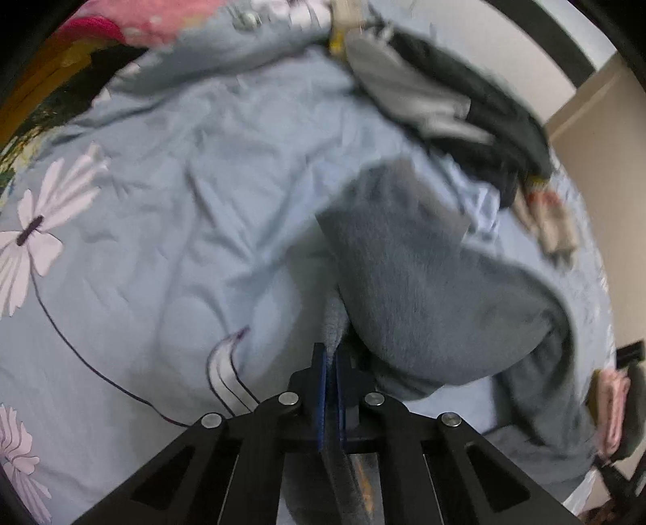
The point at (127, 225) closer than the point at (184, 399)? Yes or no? no
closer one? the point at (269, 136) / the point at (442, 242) the point at (442, 242)
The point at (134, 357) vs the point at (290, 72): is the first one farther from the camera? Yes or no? no
